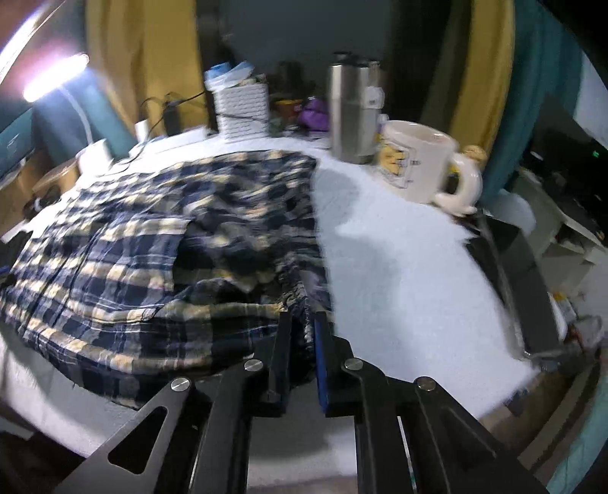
From the camera, how far is the spot at pixel (114, 312)? Answer in centimetres.
Answer: 11.8 cm
the depth at the spot at pixel (402, 371)? Answer in centimetres.
Answer: 12.6 cm
Estimate how far from the lens the spot at pixel (482, 225) is. Answer in centimetres.
Answer: 20.0 cm
The spot at pixel (378, 269) and the spot at pixel (390, 218): distance? Answer in centimetres.
Answer: 7.5 cm
